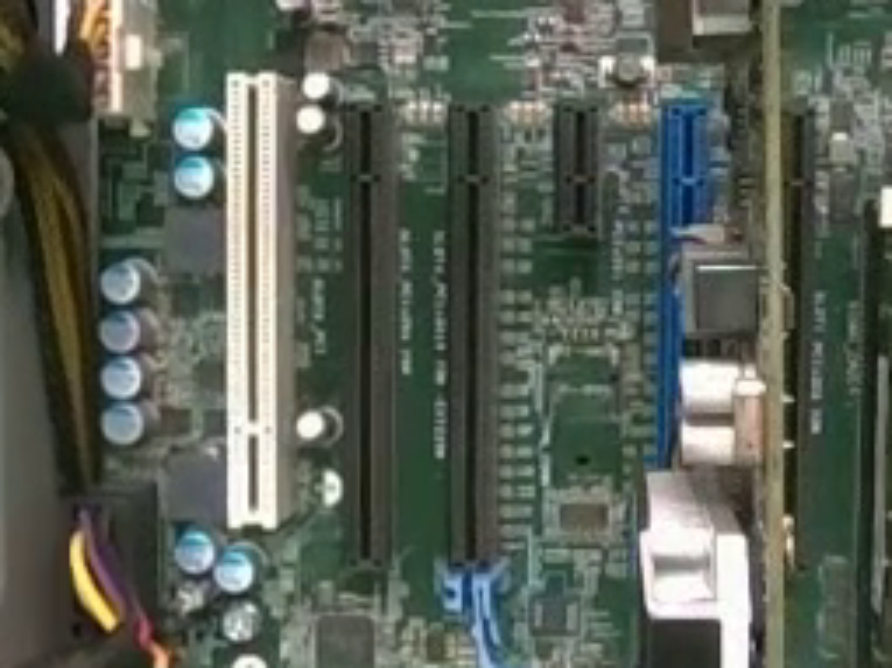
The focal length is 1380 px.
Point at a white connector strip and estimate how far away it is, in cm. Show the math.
Position in the image: (260, 96)
Endpoints: (260, 75), (260, 526)
Span in pixels = 526 − 75 = 451 px
Real span ≈ 8.5 cm
Depth = focal length × real span / span in pixels = 1380 × 8.5 / 451 = 26.0 cm
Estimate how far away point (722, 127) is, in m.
0.27
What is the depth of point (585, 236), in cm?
27.0
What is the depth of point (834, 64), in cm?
27.0
